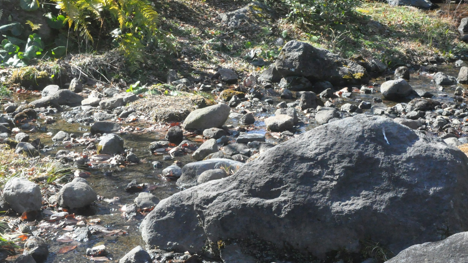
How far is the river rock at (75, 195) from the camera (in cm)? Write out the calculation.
Edge pixels: (58, 193), (96, 193)
True size ≈ 28.7 cm
Apparent size = 96 − 58 = 38 px
Focal length ≈ 640 px
Depth = focal length × true size / apparent size = 640 × 28.7 / 38 = 483.4 cm
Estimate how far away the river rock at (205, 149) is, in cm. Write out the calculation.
Edge pixels: (192, 156), (216, 143)
True size ≈ 26.3 cm
Apparent size = √((216 − 192)² + (156 − 143)²) = 27 px
Depth = focal length × true size / apparent size = 640 × 26.3 / 27 = 623.4 cm
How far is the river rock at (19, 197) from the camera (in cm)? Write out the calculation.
Edge pixels: (2, 195), (41, 195)
True size ≈ 28.8 cm
Apparent size = 41 − 2 = 39 px
Depth = focal length × true size / apparent size = 640 × 28.8 / 39 = 472.6 cm
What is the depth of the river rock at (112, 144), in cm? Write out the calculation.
Edge pixels: (97, 145), (123, 145)
True size ≈ 24.8 cm
Apparent size = 123 − 97 = 26 px
Depth = focal length × true size / apparent size = 640 × 24.8 / 26 = 610.5 cm
